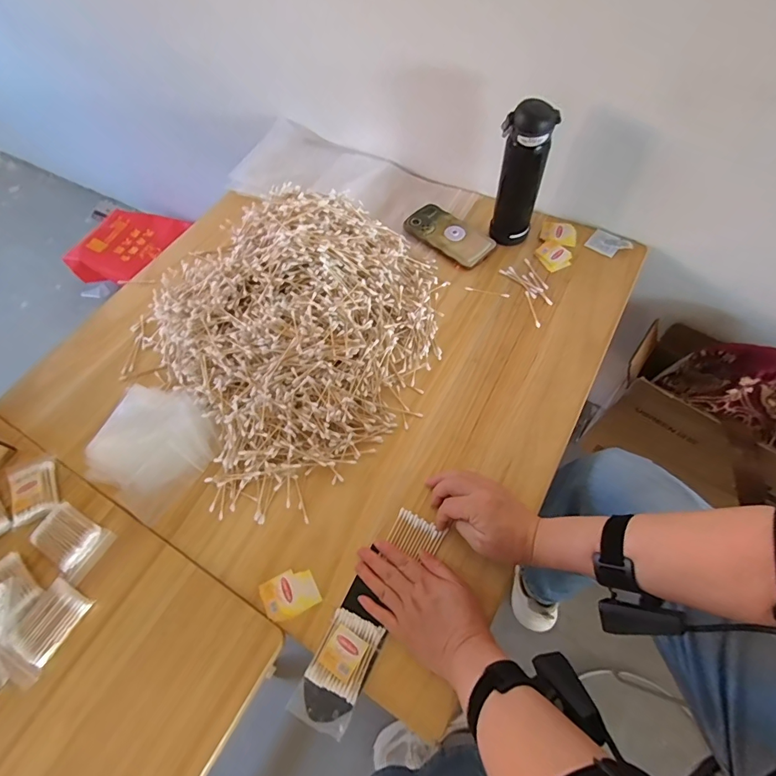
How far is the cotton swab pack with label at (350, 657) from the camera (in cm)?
45.8
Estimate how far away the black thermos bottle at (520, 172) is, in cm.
65.3
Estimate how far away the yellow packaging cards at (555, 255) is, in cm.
70.9
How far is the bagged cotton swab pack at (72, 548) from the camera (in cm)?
52.5
